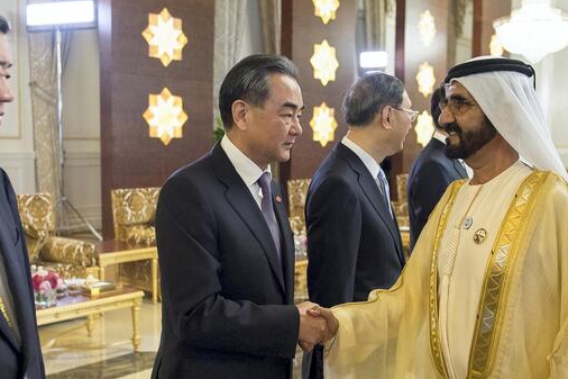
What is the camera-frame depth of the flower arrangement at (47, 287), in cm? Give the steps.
Opposite edges: (44, 267), (44, 308)
True size parallel to the image plane ≈ 25.3 cm
Apparent size = 308 - 267 = 41 px
Focal length ≈ 690 px
Distance from the camera = focal length * true size / apparent size = 690 * 25.3 / 41 = 425.8 cm
